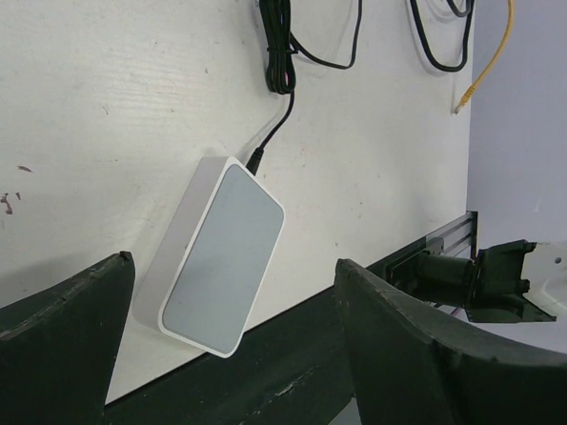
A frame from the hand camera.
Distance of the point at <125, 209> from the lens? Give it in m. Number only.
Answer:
0.203
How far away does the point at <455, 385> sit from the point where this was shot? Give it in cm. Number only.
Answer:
6.5
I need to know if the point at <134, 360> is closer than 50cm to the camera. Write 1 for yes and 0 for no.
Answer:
1
